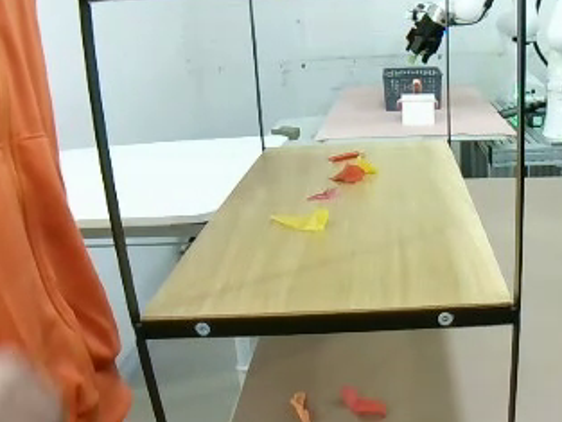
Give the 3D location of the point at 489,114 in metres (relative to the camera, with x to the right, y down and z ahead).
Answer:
(0.693, -0.339, 2.098)

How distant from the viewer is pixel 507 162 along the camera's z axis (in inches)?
79.67

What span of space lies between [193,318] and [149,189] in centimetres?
92.9

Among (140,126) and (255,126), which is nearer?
(140,126)

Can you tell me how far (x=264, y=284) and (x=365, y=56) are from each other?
3.174m

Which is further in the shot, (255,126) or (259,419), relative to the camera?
(255,126)

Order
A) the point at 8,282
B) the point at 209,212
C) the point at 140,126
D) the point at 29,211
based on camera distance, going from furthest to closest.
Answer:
the point at 140,126 > the point at 209,212 > the point at 29,211 > the point at 8,282

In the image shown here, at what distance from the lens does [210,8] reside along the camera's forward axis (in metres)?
3.377

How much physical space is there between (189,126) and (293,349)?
2931 mm

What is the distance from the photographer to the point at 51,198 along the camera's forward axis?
54.7 centimetres

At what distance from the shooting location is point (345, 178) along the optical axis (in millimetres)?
552

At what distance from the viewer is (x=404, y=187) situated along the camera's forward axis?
1.690 ft

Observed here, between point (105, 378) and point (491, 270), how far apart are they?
1.327 ft

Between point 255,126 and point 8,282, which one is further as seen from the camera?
point 255,126

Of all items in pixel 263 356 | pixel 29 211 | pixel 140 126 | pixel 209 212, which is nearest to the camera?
pixel 29 211

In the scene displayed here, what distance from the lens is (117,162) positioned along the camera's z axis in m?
1.521

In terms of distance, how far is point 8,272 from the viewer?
0.470 m

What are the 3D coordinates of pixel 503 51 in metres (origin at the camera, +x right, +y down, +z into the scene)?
(0.991, -0.751, 2.785)

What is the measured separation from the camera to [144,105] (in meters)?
2.905

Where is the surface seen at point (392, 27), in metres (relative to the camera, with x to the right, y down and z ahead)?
(0.564, -0.982, 3.327)

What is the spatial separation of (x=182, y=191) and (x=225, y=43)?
2.397 m

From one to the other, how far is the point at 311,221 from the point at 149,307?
0.150 meters

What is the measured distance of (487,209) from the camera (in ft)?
3.021
